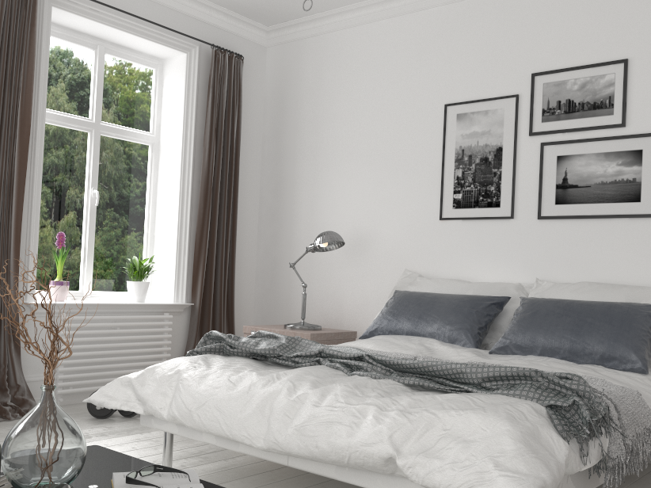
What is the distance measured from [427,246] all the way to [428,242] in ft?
0.12

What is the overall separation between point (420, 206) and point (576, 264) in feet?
3.94

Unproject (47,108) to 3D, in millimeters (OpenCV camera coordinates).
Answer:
(-1942, -941, 4940)

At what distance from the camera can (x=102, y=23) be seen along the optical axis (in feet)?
16.2

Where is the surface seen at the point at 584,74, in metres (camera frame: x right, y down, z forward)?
(1.58, -1.03, 4.32)

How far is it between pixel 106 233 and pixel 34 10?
1644 mm

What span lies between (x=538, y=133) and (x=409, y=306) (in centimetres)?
138

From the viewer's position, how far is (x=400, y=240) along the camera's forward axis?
510 cm

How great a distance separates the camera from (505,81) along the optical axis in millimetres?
4655

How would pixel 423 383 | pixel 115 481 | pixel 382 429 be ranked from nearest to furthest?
pixel 115 481
pixel 382 429
pixel 423 383

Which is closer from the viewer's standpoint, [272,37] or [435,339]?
[435,339]

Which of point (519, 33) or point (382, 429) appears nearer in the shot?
point (382, 429)

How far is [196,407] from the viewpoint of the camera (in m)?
2.85

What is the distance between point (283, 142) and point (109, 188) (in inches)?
57.9

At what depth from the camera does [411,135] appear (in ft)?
16.7

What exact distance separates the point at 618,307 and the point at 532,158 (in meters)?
1.26

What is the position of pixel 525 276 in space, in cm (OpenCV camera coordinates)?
(128, 21, 447)

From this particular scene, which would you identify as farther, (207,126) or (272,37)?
(272,37)

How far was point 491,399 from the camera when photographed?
93.6 inches

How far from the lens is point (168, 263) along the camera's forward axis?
5.47 m

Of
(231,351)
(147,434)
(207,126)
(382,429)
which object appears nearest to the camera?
(382,429)

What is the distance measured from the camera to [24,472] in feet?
5.78

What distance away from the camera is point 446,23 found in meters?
4.98
